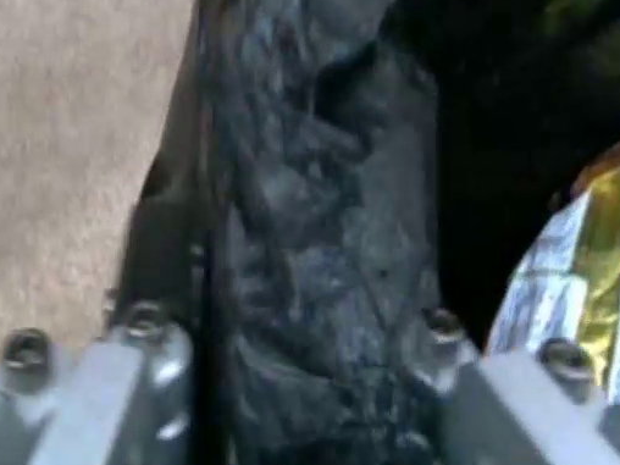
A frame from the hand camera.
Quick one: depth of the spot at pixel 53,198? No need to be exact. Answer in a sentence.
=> It's 33 centimetres away.
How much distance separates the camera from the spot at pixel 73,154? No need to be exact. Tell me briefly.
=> Estimated at 34 centimetres.
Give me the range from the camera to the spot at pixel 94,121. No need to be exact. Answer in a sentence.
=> It's 35 centimetres away.
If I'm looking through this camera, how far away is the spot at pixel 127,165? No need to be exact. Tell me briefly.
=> Roughly 35 centimetres from the viewpoint.
